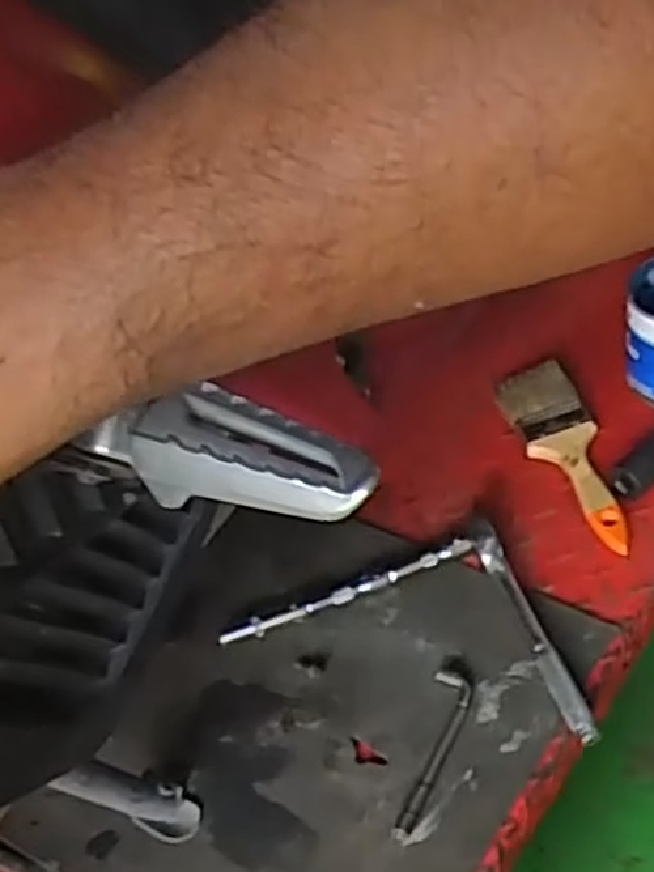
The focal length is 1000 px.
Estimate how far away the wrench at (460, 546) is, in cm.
70.5
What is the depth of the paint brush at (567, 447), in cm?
79.6
